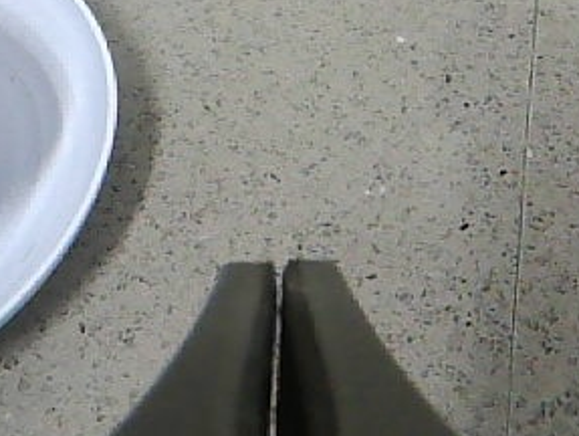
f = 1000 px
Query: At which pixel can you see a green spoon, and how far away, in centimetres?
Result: This image doesn't seem to have a green spoon in it.
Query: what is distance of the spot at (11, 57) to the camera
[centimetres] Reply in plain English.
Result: 37.0 centimetres.
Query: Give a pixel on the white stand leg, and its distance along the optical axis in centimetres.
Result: I'd need a view that shows the white stand leg, and this one doesn't.
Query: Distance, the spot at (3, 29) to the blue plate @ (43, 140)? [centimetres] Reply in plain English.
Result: Looks like 5.8 centimetres.
